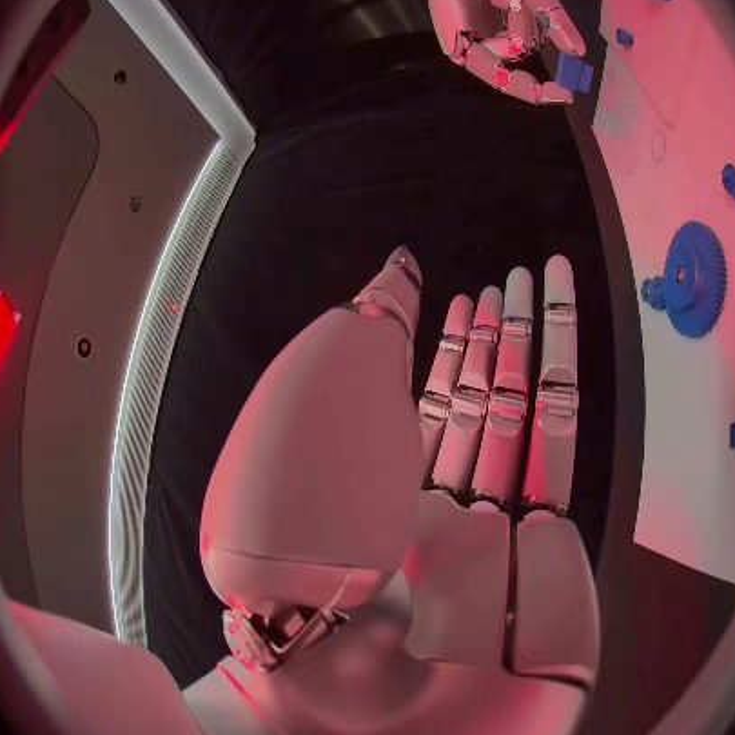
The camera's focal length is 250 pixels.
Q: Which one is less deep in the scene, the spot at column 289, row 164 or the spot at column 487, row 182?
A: the spot at column 487, row 182
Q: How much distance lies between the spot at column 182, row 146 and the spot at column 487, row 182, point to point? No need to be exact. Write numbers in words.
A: one hundred fifty-three centimetres
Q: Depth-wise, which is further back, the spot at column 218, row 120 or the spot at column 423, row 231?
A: the spot at column 218, row 120
